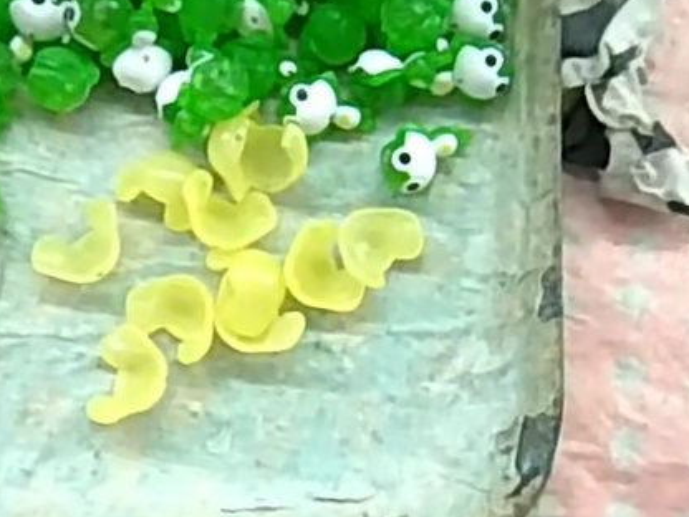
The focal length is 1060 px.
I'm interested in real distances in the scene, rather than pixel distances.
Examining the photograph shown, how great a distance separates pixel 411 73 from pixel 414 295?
5.7 cm

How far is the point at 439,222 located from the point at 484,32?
51 millimetres

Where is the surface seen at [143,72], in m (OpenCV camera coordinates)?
(-0.050, -0.047, 0.266)

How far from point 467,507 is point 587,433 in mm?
44

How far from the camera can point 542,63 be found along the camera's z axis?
0.876 feet

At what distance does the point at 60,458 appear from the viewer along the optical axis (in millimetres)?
259

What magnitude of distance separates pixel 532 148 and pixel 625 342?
0.059m

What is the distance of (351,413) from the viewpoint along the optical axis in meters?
0.266

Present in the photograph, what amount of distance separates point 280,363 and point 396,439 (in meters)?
0.035

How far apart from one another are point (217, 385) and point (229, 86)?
74mm

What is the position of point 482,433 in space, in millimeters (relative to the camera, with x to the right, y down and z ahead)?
(34, 43, 262)

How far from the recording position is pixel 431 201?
0.906 feet

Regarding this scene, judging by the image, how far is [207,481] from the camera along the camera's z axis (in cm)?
25.9

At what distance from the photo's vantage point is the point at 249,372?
0.875ft

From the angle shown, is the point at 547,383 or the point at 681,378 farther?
the point at 681,378

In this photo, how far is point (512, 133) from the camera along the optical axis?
27.2cm

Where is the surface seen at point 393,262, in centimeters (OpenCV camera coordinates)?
(1.3, 0.1, 27.0)

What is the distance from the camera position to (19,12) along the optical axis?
10.42 inches

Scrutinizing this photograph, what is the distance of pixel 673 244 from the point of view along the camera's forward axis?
286 millimetres
